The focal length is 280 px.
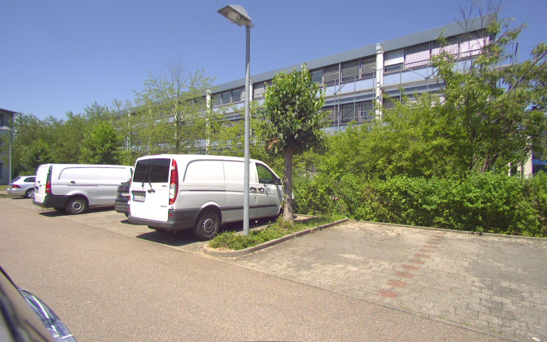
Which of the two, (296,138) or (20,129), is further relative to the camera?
(20,129)

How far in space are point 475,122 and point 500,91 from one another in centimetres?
149

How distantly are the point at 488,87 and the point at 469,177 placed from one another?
2.39 meters

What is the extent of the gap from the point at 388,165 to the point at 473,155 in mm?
2260

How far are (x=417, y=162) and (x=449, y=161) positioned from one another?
99 cm

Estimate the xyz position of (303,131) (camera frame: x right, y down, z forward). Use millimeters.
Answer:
(819, -892, 6759)

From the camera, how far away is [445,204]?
731cm

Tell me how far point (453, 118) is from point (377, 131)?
226 cm

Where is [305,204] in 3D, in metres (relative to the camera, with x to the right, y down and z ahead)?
(1.23, 1.14, 9.75)

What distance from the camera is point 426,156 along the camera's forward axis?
8.16m

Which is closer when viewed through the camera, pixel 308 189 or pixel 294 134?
pixel 294 134

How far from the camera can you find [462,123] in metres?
8.32

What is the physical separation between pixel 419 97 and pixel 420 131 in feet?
5.80

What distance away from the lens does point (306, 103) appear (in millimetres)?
6589

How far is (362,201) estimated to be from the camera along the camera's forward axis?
893 centimetres

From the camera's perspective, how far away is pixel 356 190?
9.15m

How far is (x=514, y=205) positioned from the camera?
6432mm

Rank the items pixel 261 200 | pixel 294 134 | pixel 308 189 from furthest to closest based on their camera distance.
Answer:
pixel 308 189, pixel 261 200, pixel 294 134

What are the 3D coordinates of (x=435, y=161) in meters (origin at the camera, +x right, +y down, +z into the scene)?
(4.75, -0.25, 8.11)

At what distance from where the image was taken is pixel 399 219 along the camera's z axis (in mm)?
8219

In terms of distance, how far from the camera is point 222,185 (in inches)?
259

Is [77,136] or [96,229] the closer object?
[96,229]

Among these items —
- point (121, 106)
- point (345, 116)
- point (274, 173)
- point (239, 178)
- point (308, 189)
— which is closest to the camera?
point (239, 178)
